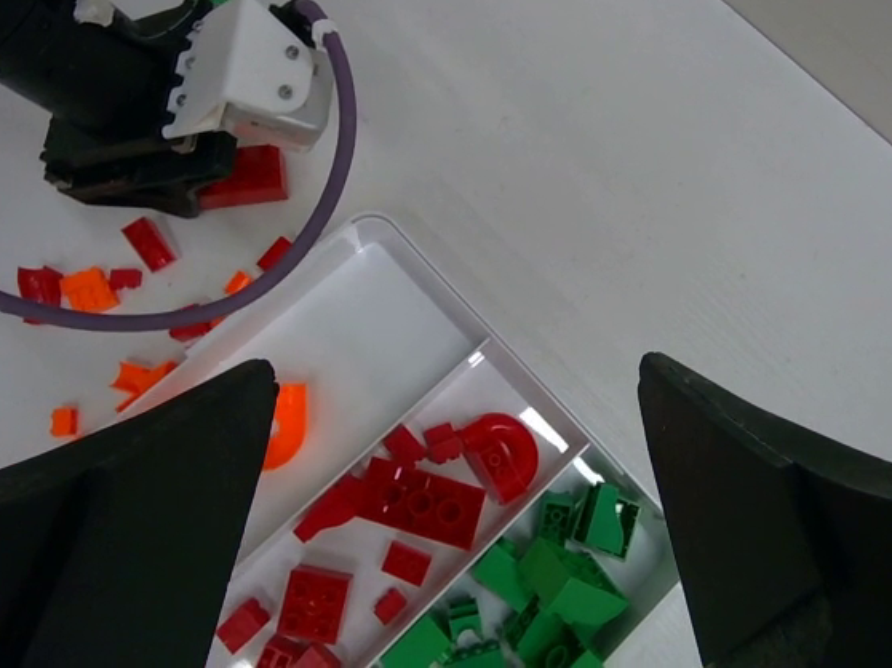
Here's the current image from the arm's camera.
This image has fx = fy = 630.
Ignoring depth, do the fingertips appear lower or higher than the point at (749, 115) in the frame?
lower

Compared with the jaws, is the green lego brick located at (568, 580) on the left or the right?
right

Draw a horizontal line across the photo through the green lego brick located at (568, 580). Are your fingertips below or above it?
above

